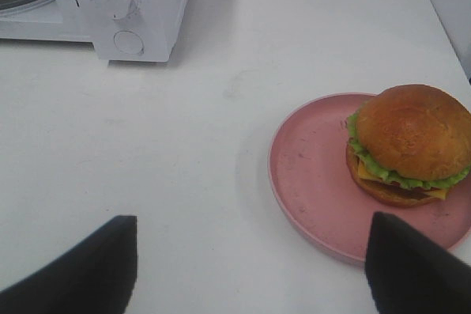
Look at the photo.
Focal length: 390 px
The microwave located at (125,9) lies roughly 0.39 metres from the fingertips.
Compared with the jaws, the burger is off to the right.
Seen from the wrist camera, the pink plate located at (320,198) is offset from the fingertips by 0.07 metres right.
Looking down the gripper's axis, the fingertips are behind the pink plate by 0.25 metres.
